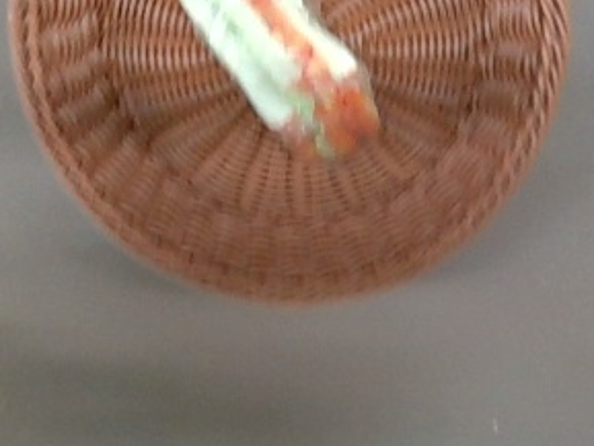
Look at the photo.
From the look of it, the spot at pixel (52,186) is 51cm from the camera.
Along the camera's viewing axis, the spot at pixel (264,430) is 57cm out.
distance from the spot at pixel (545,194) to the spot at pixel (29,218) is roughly 33cm
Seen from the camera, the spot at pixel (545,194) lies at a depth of 50cm.
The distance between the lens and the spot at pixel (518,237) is 51cm.
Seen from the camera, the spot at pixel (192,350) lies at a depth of 55cm.
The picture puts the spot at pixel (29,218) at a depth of 52cm.
